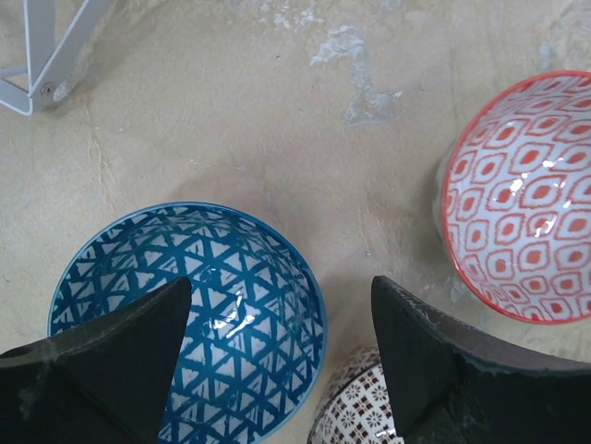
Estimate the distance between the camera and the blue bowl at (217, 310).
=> 200 millimetres
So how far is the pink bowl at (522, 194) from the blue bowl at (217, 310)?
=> 190 millimetres
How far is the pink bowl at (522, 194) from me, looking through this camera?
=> 211 millimetres
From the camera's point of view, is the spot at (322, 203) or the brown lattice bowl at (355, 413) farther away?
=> the spot at (322, 203)
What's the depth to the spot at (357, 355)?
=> 192 millimetres
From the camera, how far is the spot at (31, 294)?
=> 199 millimetres
